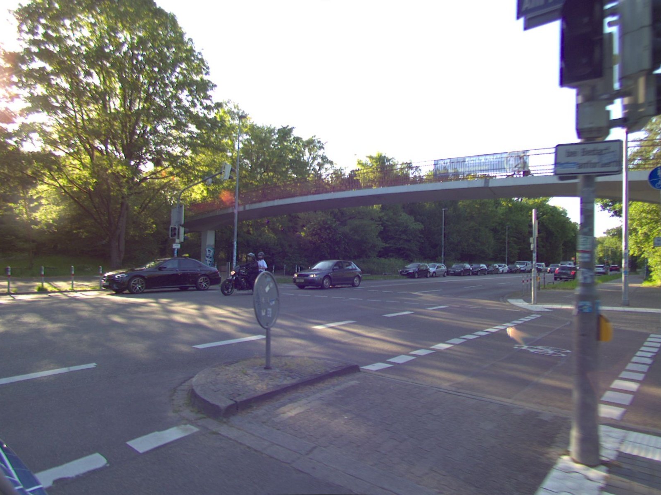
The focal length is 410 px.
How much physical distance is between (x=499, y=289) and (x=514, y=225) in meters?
63.9

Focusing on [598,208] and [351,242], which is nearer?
[351,242]

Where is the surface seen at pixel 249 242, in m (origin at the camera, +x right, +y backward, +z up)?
(-7.70, -39.35, 0.49)

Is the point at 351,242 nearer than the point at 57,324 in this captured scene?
No

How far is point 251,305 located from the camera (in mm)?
11923

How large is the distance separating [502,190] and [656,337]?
565 inches

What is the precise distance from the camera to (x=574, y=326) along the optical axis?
992 cm

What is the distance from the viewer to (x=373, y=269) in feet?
137

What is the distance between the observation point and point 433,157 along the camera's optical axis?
23.2 m

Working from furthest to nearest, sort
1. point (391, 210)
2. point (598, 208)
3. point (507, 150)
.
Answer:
point (598, 208), point (391, 210), point (507, 150)

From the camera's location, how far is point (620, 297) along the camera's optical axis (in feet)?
53.2

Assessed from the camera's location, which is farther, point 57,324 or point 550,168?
point 550,168

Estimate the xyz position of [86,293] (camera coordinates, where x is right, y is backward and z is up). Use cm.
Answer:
(-864, -1454, -159)

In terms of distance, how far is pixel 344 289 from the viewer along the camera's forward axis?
18.1 metres

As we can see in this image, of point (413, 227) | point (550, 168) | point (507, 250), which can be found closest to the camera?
point (550, 168)

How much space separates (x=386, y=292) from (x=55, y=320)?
12390 millimetres

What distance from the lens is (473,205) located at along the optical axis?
67116 mm

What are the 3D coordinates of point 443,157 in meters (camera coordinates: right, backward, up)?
(6.23, -22.73, 4.80)

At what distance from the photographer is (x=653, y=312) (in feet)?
40.0

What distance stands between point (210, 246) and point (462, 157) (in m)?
25.7

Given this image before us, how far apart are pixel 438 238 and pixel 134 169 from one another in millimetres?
41499

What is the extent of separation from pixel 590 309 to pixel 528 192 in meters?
10.1

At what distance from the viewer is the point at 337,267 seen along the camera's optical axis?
20025 millimetres
